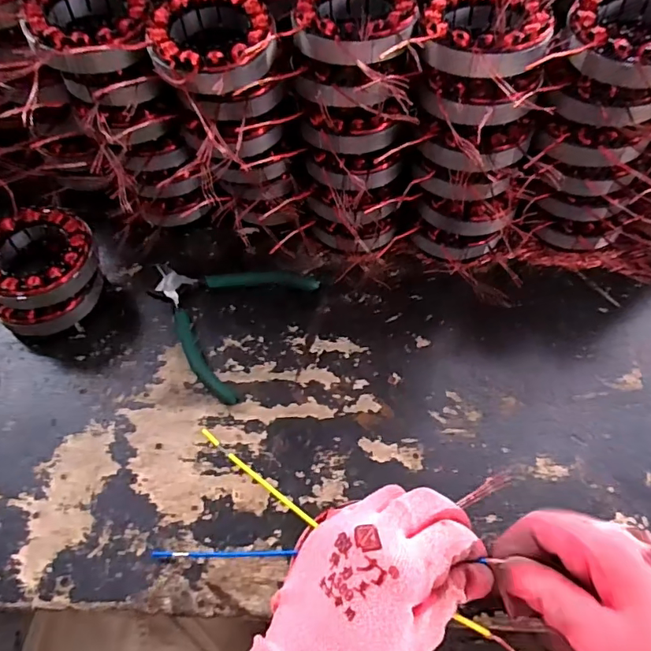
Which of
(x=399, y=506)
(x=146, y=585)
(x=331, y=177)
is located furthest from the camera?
(x=331, y=177)

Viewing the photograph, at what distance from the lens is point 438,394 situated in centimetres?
38.4

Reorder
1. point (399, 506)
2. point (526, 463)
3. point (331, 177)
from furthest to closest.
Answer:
point (331, 177) > point (526, 463) > point (399, 506)

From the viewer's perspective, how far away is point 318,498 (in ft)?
1.129

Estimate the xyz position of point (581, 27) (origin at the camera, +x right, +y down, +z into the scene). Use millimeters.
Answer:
(166, -193, 311)

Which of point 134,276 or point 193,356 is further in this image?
point 134,276

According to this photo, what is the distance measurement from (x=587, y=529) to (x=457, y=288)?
0.742ft

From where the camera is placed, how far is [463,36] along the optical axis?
0.305 m

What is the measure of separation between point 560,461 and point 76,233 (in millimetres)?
407

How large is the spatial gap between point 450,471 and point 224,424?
0.550 feet

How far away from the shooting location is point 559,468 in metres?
0.351

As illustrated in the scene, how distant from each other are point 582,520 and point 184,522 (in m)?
0.243

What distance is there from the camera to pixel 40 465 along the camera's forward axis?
36.1 centimetres

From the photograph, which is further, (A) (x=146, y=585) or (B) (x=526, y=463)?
(B) (x=526, y=463)

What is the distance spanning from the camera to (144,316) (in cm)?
42.9

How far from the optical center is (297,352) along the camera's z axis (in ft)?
1.334

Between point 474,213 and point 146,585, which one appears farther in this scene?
point 474,213

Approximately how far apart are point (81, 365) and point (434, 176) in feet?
1.056

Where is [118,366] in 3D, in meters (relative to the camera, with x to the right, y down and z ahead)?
(-0.169, 0.033, 0.404)

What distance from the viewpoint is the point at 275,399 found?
38.5cm

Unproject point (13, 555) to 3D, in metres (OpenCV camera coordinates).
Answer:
(-0.203, 0.149, 0.328)

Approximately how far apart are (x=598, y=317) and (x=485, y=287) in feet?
0.325

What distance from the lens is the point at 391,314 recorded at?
0.422m
